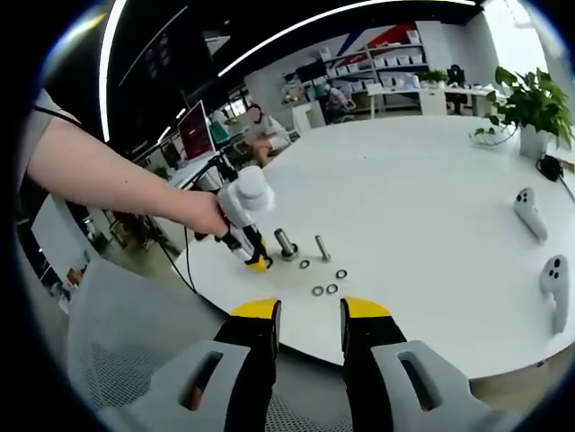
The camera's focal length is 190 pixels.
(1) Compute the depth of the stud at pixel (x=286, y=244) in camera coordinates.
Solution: 35.0 cm
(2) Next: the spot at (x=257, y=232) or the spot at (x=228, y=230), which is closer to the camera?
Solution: the spot at (x=228, y=230)
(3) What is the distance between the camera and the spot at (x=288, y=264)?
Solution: 36.1 cm
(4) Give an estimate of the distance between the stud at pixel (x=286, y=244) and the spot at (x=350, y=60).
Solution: 526.1 cm
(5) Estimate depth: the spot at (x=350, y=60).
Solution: 352.3 cm
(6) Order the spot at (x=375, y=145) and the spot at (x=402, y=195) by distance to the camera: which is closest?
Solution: the spot at (x=402, y=195)
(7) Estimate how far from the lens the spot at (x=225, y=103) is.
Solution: 425.6 cm
